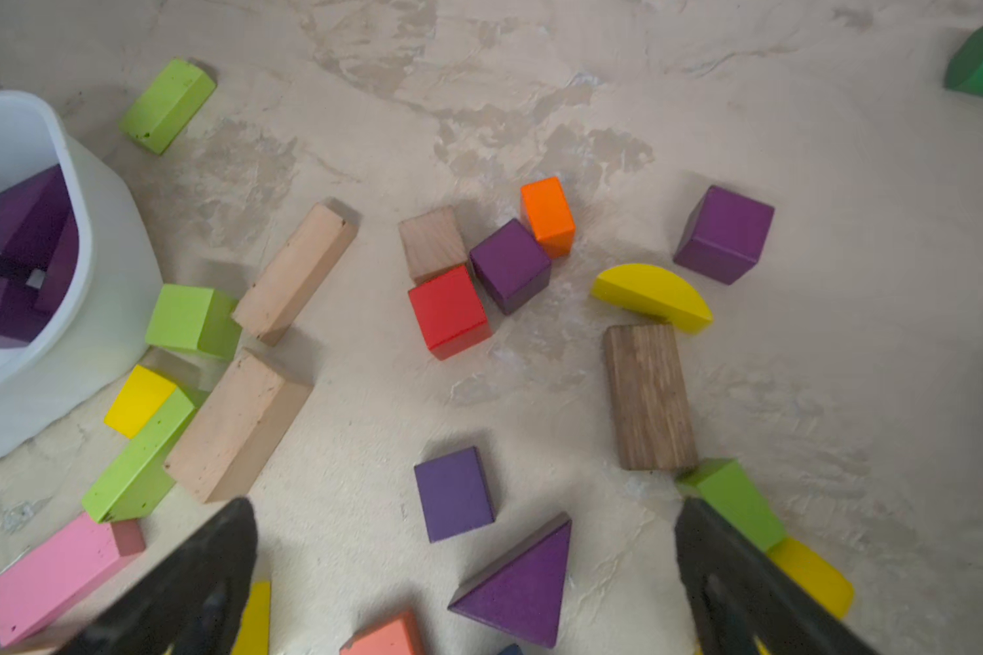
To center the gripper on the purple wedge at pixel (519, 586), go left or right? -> right
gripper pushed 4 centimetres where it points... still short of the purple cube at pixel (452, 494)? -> yes
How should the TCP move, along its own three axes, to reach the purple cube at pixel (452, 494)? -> 0.8 centimetres left, 7.8 centimetres down, 7.3 centimetres forward
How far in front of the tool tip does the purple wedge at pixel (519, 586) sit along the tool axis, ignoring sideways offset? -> 4.1 centimetres
